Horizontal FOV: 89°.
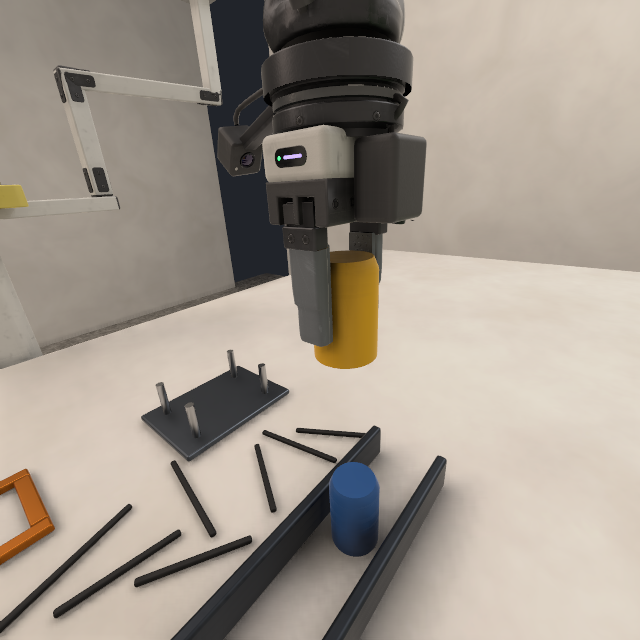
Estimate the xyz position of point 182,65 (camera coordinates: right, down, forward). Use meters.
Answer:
(-1.150, -2.129, 2.722)

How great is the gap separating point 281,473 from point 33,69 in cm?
302.9

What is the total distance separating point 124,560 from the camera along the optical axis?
0.267m

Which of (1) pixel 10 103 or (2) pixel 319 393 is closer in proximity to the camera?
(2) pixel 319 393

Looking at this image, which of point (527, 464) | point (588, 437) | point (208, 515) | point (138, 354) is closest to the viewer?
point (208, 515)

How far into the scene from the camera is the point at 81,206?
60.7cm

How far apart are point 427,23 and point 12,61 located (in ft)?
8.020

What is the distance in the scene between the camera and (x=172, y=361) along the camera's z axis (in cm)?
57.8

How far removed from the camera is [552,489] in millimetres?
307

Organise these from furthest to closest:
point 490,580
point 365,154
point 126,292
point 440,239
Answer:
point 126,292 > point 440,239 > point 490,580 > point 365,154

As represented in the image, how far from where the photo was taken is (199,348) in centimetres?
62.0

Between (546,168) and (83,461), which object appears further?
(546,168)

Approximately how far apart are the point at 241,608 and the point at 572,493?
0.988 ft

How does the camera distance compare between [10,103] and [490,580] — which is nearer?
[490,580]

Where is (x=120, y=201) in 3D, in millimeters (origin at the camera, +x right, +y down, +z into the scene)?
(-1583, -940, 2583)

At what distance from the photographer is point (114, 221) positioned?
258.0 centimetres

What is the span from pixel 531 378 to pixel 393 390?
8.05 inches

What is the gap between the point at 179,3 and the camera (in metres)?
2.610

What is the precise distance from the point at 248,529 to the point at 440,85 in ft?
6.860

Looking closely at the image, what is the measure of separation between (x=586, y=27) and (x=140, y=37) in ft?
9.358

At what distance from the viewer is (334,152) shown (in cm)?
13.4

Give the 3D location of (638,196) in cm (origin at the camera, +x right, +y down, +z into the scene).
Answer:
(133.1, -51.6, 136.0)

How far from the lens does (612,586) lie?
9.19 inches
